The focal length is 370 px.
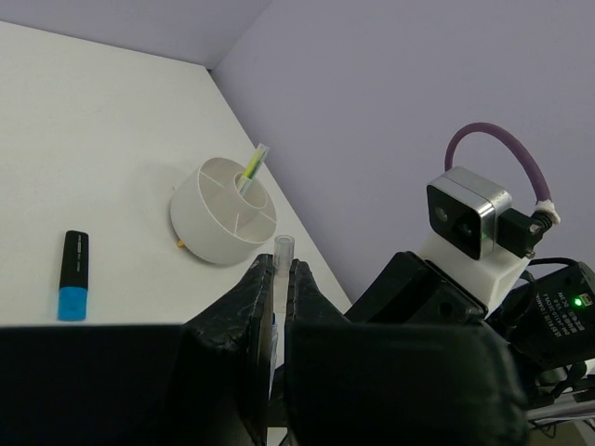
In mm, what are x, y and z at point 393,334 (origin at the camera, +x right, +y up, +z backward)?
(9, -10, -34)

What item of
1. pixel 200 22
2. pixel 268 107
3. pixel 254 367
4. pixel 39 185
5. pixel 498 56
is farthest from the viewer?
pixel 268 107

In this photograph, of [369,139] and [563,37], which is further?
[369,139]

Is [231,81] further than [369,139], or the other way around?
[231,81]

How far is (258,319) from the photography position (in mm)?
85

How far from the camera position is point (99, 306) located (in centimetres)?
40.6

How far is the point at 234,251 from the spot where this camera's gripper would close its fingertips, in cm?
38.0

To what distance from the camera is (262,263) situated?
0.14m

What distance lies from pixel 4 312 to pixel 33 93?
302mm

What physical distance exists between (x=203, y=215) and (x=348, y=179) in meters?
0.40

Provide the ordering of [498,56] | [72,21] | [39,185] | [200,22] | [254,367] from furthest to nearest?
1. [200,22]
2. [498,56]
3. [72,21]
4. [39,185]
5. [254,367]

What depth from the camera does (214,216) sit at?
0.48 metres

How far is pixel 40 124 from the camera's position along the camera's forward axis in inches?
18.20

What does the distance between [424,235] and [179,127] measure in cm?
52.2

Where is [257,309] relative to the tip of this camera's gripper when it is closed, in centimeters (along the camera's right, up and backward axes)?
(-0.4, -0.4, 5.9)

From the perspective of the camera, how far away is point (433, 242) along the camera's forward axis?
228 millimetres

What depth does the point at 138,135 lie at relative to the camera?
0.58m

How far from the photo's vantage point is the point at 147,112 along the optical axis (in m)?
0.63

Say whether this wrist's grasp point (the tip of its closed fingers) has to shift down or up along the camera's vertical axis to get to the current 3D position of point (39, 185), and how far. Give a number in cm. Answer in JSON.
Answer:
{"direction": "up", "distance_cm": 6.5}

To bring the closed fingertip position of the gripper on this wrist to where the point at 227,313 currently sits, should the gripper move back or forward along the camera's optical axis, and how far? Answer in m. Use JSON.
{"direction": "back", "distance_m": 0.062}

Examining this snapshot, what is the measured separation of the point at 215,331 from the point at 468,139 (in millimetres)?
706

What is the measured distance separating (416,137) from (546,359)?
0.56 meters

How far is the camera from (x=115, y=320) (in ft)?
1.35

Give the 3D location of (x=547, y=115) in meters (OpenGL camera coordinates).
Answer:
(0.420, 0.187, -0.608)

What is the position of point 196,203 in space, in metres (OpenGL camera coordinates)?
(-0.134, 0.030, -0.484)

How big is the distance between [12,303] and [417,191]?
0.66 m
